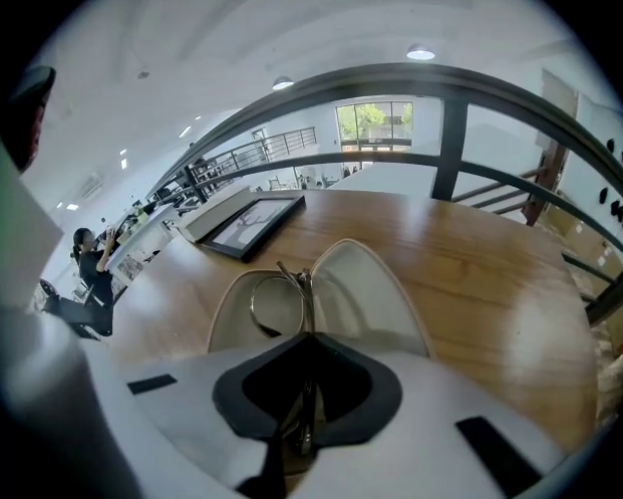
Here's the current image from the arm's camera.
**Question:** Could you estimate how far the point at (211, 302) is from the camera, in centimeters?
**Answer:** About 18.7 centimeters.

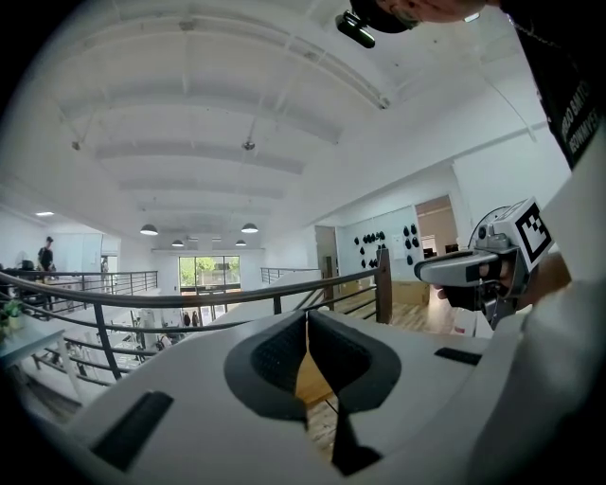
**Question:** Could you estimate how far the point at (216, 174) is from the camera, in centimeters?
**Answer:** About 346.5 centimeters.

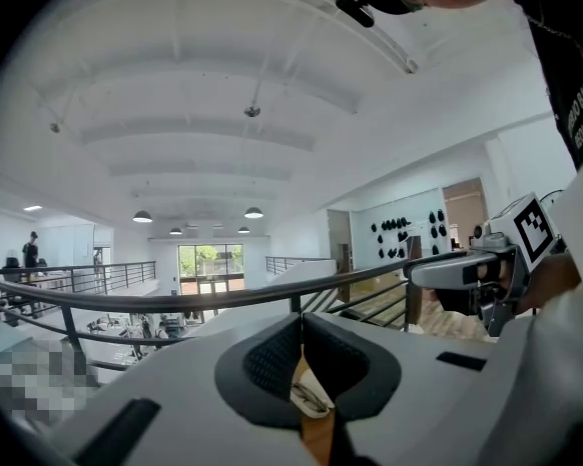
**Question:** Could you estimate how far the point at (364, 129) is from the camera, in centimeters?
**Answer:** About 213.1 centimeters.

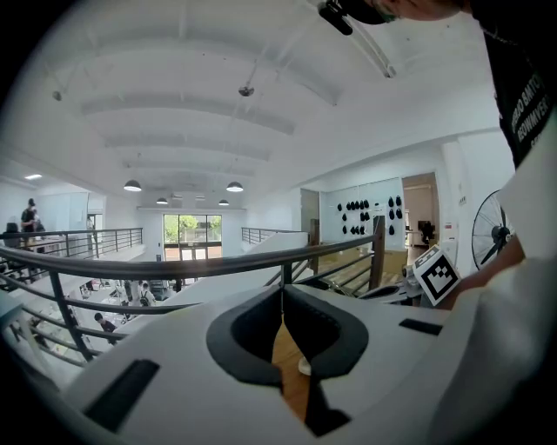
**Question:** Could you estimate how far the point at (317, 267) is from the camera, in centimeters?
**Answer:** About 283.4 centimeters.

